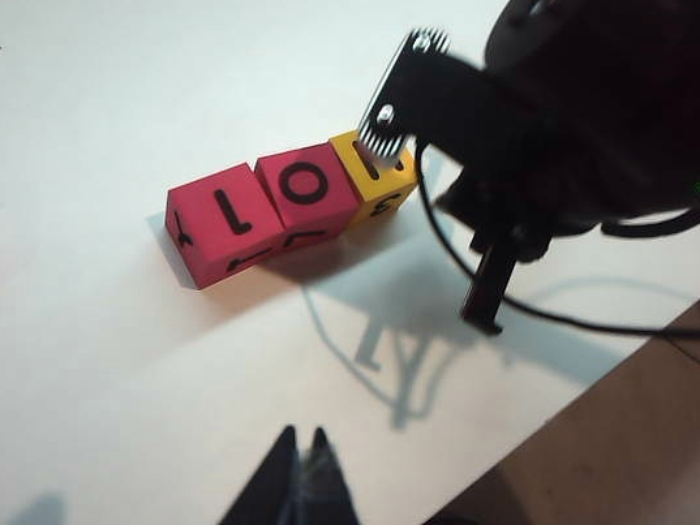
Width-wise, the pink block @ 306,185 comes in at 4.9 centimetres.
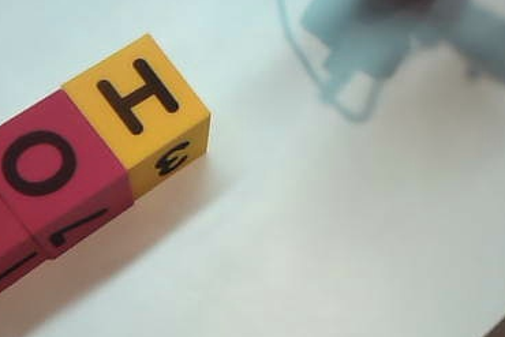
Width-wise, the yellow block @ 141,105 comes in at 4.5 centimetres.
